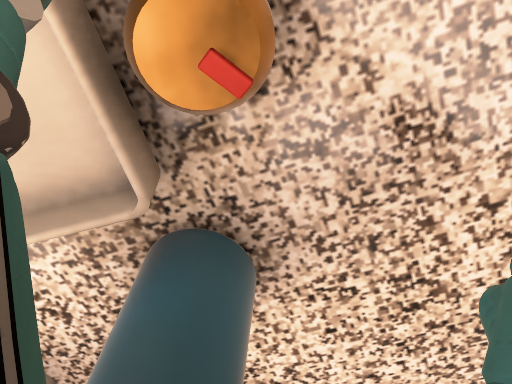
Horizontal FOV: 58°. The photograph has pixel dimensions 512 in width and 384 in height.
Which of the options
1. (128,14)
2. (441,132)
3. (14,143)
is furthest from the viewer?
(441,132)

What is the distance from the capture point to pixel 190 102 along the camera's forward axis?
0.523ft

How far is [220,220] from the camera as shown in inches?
9.10

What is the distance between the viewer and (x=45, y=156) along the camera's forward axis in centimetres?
20.7

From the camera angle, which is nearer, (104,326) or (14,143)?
(14,143)

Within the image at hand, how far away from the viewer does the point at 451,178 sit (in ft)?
0.71

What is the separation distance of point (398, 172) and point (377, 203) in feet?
0.06

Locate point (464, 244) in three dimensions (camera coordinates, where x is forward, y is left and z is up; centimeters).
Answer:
(23.8, -10.8, -2.7)

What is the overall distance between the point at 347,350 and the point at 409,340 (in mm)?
38

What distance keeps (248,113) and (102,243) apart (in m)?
0.11

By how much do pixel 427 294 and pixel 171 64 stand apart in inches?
7.49

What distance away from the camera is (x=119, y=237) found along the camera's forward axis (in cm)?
23.7

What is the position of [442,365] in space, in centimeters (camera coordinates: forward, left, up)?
(28.8, -11.7, -10.9)

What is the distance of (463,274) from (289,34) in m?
0.16

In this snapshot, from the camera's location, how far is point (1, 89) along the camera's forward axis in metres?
0.06

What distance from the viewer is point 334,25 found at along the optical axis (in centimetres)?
18.1

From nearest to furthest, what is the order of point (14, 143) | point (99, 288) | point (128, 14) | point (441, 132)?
point (14, 143)
point (128, 14)
point (441, 132)
point (99, 288)

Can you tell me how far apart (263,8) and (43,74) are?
98 millimetres

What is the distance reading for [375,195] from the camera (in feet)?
0.73

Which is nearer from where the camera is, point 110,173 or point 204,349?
point 204,349

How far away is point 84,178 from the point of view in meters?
0.21

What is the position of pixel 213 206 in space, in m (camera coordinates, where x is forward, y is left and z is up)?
(0.227, 0.021, -0.007)

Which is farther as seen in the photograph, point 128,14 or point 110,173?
point 110,173
